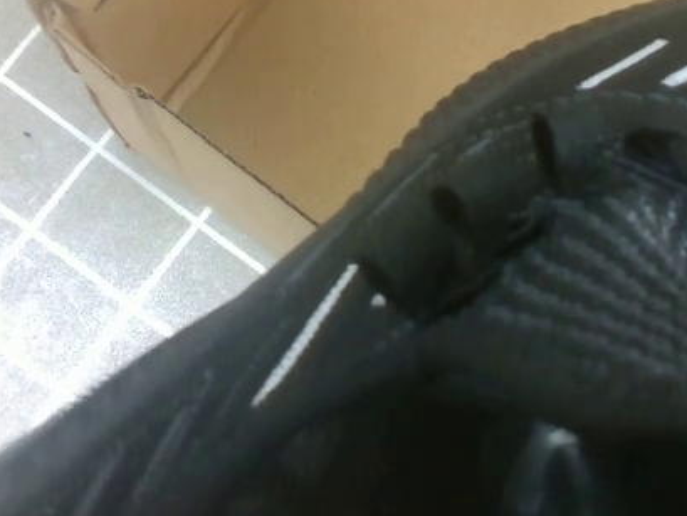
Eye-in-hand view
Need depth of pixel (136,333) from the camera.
Approximately 0.371 metres
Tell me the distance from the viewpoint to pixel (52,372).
Approximately 0.367 metres
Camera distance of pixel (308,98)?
Approximately 0.381 metres
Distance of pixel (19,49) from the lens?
Approximately 0.389 metres
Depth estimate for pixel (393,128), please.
Approximately 0.380 metres
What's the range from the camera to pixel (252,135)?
Approximately 0.379 metres
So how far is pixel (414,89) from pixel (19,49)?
Approximately 0.153 metres
